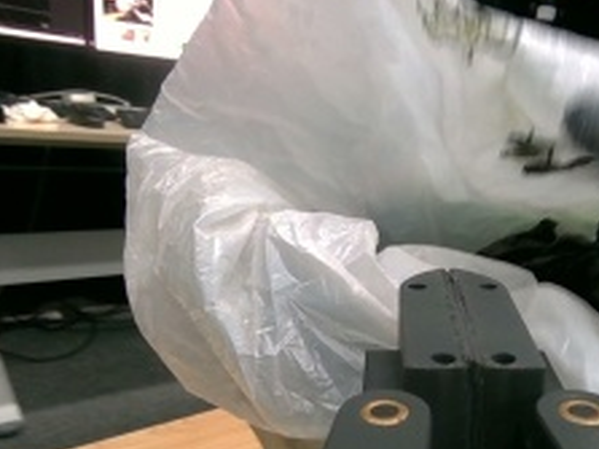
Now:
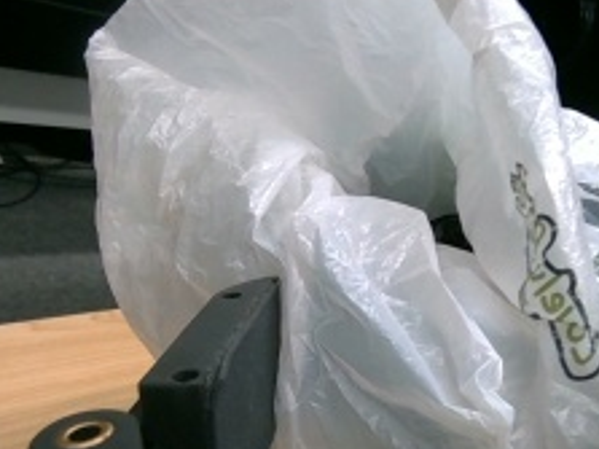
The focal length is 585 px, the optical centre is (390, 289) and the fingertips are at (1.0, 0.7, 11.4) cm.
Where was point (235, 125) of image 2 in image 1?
[220, 175]
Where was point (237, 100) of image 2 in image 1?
[230, 162]
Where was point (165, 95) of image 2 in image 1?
[171, 161]
